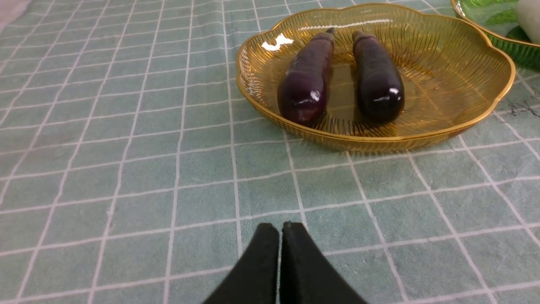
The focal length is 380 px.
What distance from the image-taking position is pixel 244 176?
1.017ft

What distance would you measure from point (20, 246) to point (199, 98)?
208mm

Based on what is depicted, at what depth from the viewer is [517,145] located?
0.311 metres

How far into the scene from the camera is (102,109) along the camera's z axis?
40.0cm

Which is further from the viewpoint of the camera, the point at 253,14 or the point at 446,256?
the point at 253,14

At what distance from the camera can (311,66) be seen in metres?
0.347

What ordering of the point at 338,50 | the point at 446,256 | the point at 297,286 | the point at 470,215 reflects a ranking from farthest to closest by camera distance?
the point at 338,50
the point at 470,215
the point at 446,256
the point at 297,286

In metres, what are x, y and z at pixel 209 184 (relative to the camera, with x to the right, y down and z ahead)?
(-0.050, 0.022, 0.307)

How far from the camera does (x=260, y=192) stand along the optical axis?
29.6 cm

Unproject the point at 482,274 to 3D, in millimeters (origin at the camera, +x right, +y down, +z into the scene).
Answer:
(128, 71, 232)

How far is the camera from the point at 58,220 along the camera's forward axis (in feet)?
0.955

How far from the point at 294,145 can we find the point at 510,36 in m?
0.307

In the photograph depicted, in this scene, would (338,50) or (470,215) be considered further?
(338,50)

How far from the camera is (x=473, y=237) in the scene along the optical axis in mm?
251

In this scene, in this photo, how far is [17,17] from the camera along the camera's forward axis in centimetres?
62.1

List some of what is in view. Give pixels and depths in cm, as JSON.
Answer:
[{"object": "amber plate", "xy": [464, 76], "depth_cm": 37.8}]

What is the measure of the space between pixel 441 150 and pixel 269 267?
0.879 feet

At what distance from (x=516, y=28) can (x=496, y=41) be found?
105 mm
